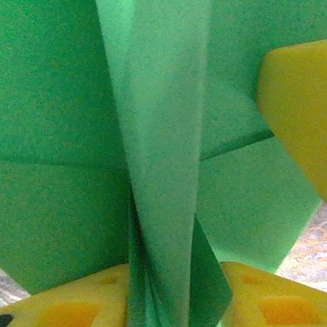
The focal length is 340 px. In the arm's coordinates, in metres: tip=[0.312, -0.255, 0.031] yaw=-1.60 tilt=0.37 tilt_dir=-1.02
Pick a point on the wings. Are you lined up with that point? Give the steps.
Wings: at (8, 78)
Spot straight below the gripper: (178, 281)
Gap right in the image ≈ -0.038 m
Gap up in the image ≈ 0.055 m
Image right, in the arm's axes = (cos(yaw), sin(yaw)) = (cos(-1.60), sin(-1.60)) = (-0.029, -1.000)
Image up, in the arm's axes = (-sin(yaw), cos(yaw)) = (1.000, -0.029)
Move = gap right × image right + gap up × image up = -0.038 × (-0.029, -1.000) + 0.055 × (1.000, -0.029) = (0.056, 0.036) m
Goal = tip + move = (0.312, -0.255) + (0.056, 0.036) = (0.368, -0.219) m
Distance to move = √(0.056² + 0.036²) = 0.067 m
Lined up (within 0.02 m)? 0.067 ≥ 0.02, so no
